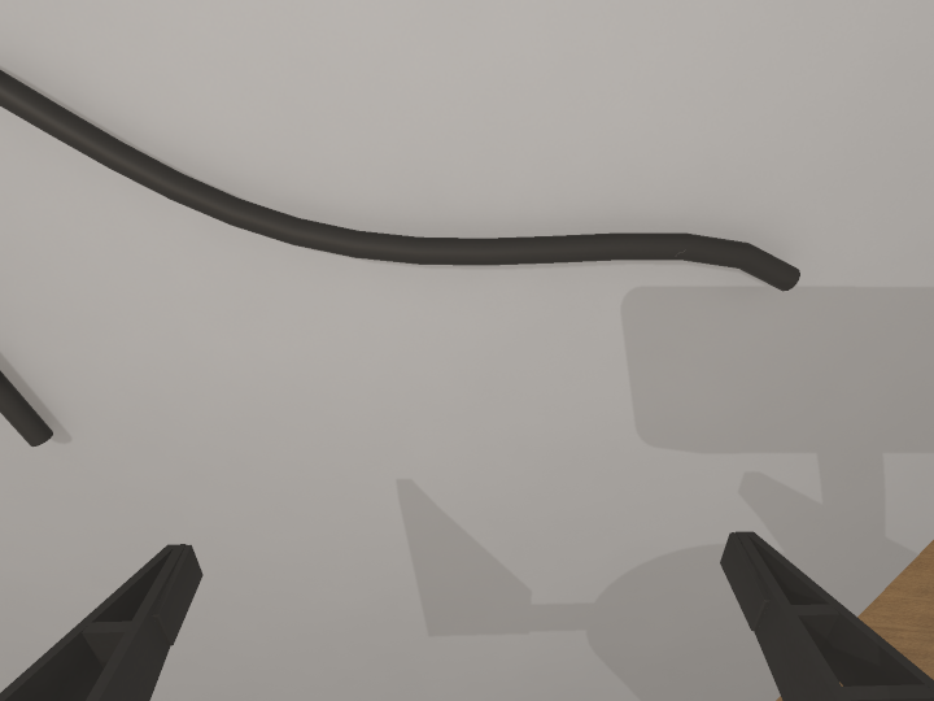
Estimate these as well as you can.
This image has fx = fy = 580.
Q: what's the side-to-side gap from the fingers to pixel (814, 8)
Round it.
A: right: 8 centimeters
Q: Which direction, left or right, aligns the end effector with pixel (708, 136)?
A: right
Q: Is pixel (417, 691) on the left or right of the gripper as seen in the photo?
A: left
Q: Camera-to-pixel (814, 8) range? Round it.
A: 12 centimeters
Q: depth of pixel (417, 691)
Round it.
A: 28 centimeters
